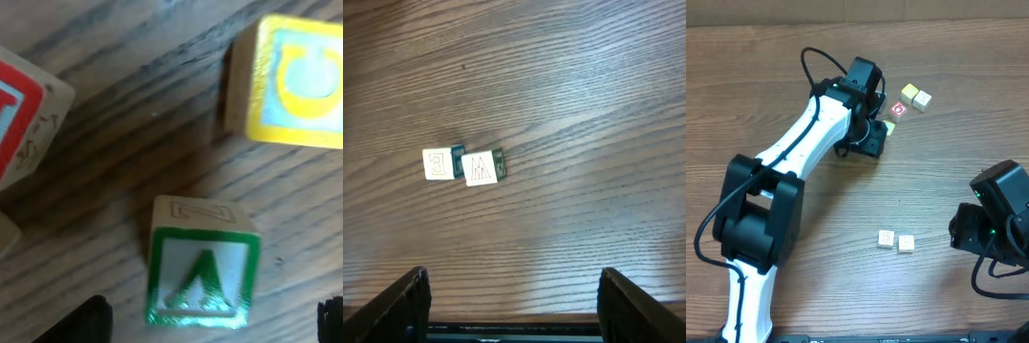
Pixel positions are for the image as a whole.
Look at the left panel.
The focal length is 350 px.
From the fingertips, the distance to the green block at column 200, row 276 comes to 0.011m.
